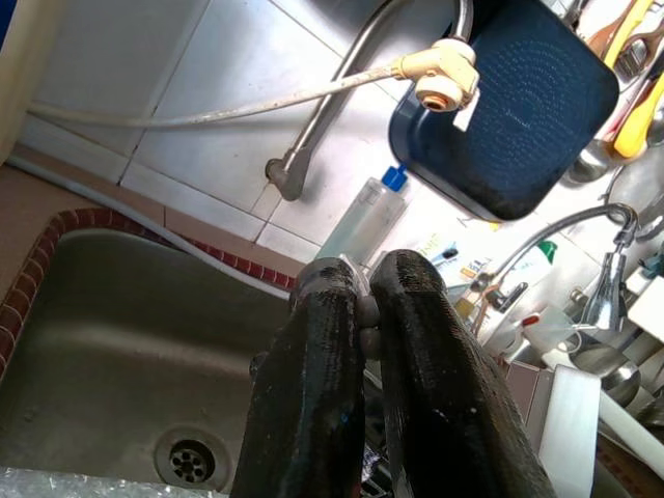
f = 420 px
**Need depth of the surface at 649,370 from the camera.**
Roughly 80 centimetres.

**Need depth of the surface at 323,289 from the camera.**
Roughly 8 centimetres.

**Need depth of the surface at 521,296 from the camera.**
Roughly 76 centimetres.

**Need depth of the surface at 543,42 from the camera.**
Roughly 53 centimetres.

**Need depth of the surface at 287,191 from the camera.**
Roughly 52 centimetres.

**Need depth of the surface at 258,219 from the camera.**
Roughly 59 centimetres.

